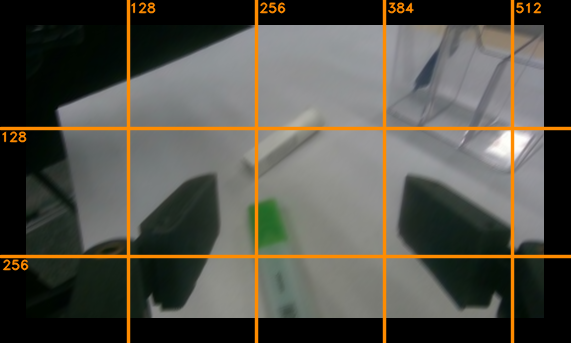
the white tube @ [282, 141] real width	0.026 meters
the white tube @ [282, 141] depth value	0.250 meters
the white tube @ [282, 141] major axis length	0.090 meters
